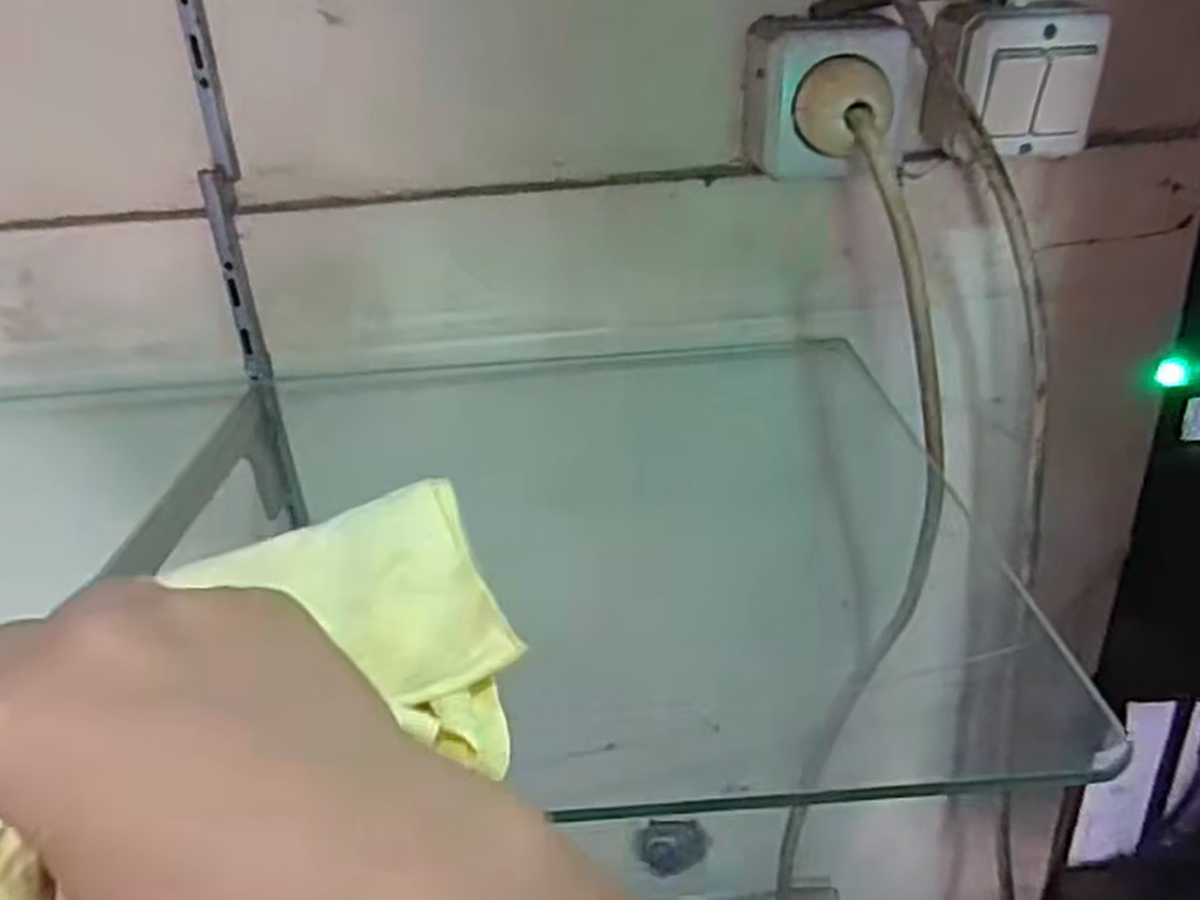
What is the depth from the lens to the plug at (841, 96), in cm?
34.5
